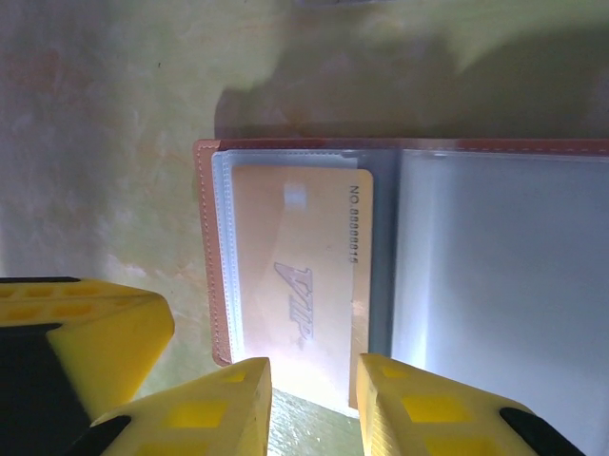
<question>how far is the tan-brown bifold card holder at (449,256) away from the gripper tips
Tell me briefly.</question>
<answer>Approximately 1.9 inches.</answer>
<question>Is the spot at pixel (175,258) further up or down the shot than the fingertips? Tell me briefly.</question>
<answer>In the shot, the spot at pixel (175,258) appears further up.</answer>
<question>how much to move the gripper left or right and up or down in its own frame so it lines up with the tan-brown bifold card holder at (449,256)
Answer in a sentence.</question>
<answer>Move 1.5 inches right and 0.8 inches up.</answer>
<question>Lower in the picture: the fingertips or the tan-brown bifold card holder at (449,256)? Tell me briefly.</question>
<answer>In the picture, the fingertips appear lower than the tan-brown bifold card holder at (449,256).</answer>
